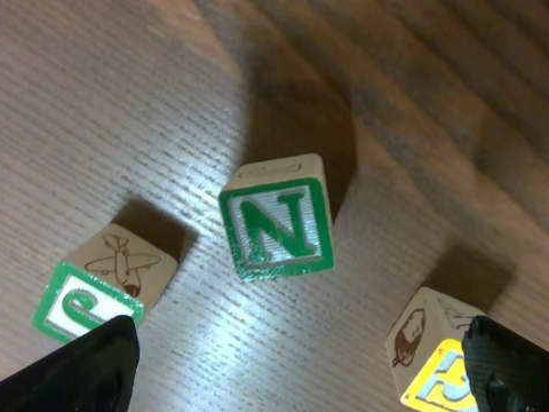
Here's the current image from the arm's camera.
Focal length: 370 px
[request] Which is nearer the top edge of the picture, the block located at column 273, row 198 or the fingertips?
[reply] the block located at column 273, row 198
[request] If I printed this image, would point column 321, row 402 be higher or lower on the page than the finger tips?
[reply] lower
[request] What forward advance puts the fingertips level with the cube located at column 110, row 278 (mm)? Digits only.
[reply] 24
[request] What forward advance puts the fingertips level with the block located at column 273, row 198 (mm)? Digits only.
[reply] 22
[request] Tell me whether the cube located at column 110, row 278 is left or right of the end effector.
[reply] left
